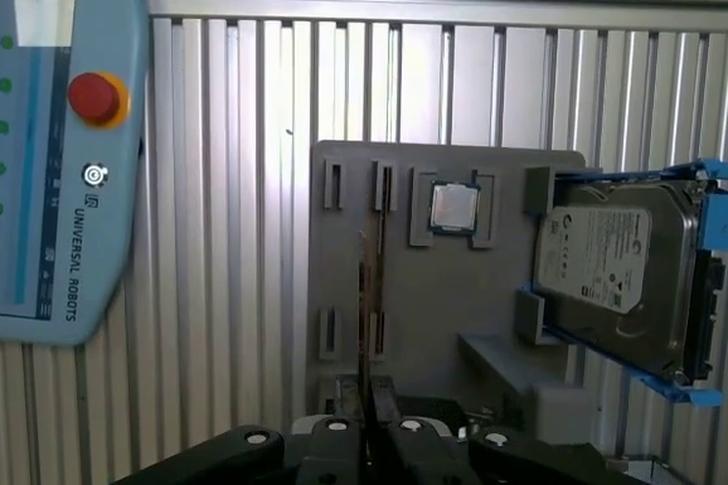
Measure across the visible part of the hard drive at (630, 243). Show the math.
Actual size: about 10.1 cm
Edge pixels: (621, 360), (636, 180)
Size in the image = sqrt((636 - 621)^2 + (360 - 180)^2) = 181 px
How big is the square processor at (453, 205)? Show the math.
Actual size: about 3.7 cm
Edge pixels: (451, 234), (456, 182)
Size in the image = sqrt((456 - 451)^2 + (234 - 182)^2) = 52 px
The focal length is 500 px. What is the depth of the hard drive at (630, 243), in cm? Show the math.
Depth = focal length * actual size / size in the image = 500 * 10.1 / 181 = 27.9 cm
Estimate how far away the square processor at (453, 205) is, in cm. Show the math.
Depth = focal length * actual size / size in the image = 500 * 3.7 / 52 = 35.6 cm
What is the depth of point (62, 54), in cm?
32.7
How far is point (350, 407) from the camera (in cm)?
14.5
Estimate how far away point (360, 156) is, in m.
0.365
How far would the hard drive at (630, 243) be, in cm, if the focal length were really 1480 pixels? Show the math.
Depth = focal length * actual size / size in the image = 1480 * 10.1 / 181 = 82.6 cm
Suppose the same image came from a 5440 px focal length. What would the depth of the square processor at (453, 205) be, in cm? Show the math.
Depth = focal length * actual size / size in the image = 5440 * 3.7 / 52 = 387.1 cm
